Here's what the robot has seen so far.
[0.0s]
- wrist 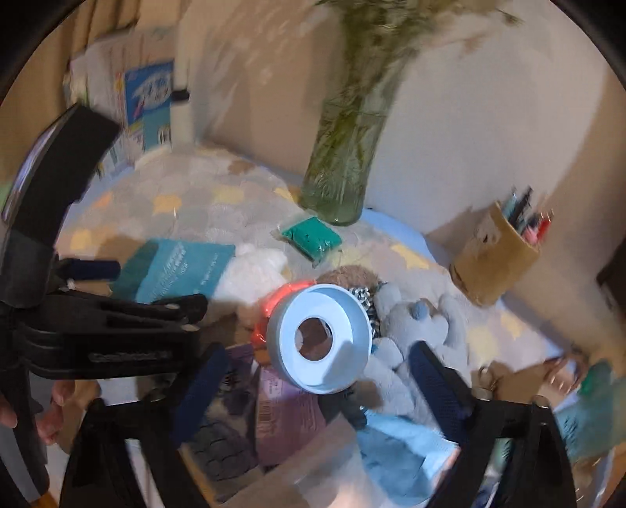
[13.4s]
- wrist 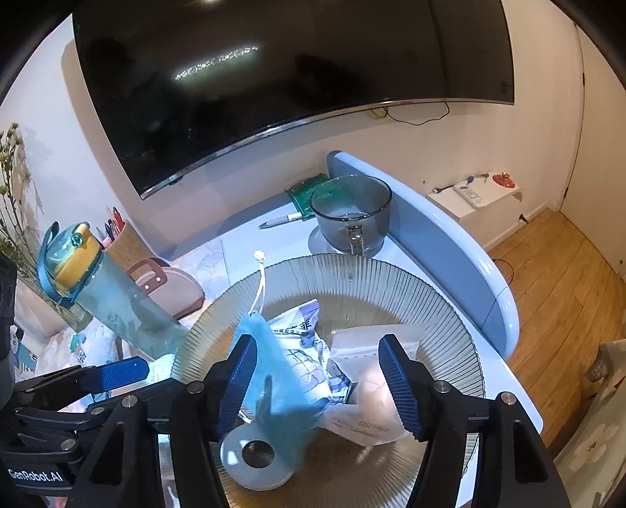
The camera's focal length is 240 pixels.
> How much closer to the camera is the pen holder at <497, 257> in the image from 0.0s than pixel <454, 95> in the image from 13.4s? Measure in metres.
0.111 metres
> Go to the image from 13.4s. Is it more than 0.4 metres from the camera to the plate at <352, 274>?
No
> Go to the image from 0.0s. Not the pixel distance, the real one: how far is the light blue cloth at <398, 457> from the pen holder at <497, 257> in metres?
Roughly 0.237 metres
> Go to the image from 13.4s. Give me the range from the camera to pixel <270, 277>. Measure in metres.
Roughly 0.254 metres
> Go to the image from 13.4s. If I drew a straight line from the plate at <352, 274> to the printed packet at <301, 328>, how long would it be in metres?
Roughly 0.081 metres
